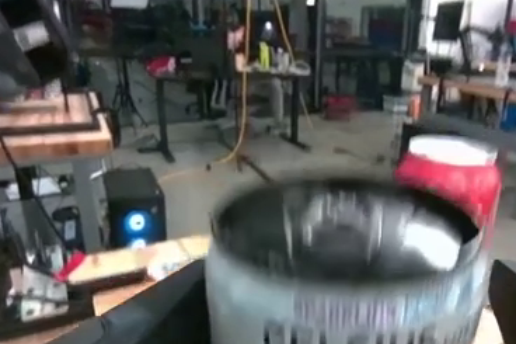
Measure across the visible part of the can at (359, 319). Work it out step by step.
Physical size ≈ 4.9 cm
Opposite edges: (211, 319), (477, 319)
Size in pixels = 477 − 211 = 266 px
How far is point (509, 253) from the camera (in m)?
2.670
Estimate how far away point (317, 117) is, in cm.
562.7
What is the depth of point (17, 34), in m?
0.291
